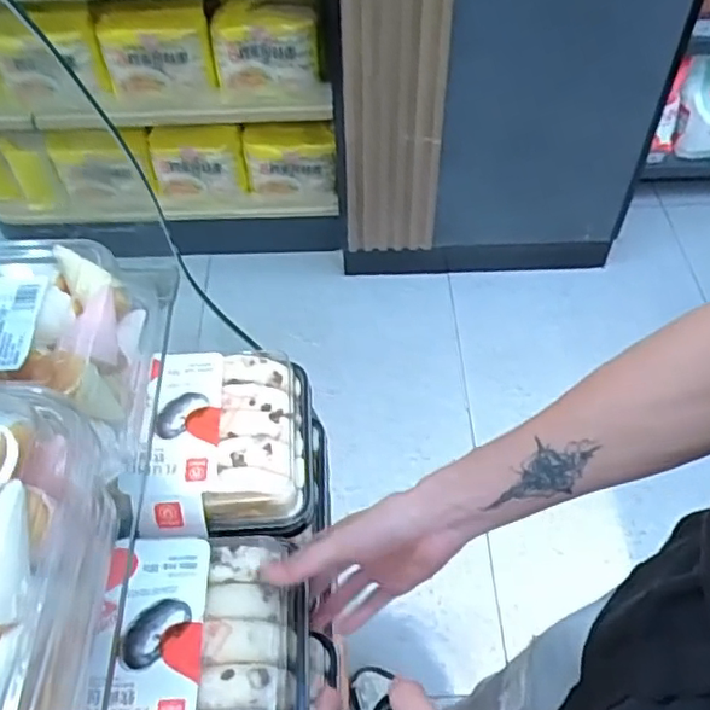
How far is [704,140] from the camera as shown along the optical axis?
5.603ft

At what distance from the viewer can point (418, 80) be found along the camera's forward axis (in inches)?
51.81

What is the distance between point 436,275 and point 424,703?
1415 millimetres

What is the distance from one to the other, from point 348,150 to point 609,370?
1.270 m

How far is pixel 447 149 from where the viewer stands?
4.958 feet

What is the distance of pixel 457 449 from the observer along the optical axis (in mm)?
1487

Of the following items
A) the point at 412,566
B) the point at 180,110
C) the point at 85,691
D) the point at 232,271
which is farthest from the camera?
the point at 232,271

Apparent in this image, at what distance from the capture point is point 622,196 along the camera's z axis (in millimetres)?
1671

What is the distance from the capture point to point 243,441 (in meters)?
0.549

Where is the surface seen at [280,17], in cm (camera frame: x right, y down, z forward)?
(-14.7, -66.8, 141.2)

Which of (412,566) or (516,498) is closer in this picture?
(516,498)

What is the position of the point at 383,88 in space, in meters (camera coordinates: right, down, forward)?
(0.053, -0.498, 1.335)

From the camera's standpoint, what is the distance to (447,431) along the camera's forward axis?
1.498 metres

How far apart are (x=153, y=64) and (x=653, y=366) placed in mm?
1329

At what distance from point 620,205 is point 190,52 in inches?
39.40

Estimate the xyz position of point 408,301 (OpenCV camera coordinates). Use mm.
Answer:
(126, -126, 1673)

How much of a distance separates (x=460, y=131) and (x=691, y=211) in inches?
27.87

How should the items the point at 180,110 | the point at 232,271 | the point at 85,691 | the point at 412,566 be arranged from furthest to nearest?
the point at 232,271 > the point at 180,110 > the point at 412,566 > the point at 85,691

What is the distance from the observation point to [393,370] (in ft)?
5.071

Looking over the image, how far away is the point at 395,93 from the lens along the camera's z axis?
1.340 metres

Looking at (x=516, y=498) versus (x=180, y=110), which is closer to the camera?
(x=516, y=498)

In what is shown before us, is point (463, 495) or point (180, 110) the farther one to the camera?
point (180, 110)

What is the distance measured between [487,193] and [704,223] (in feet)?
2.005
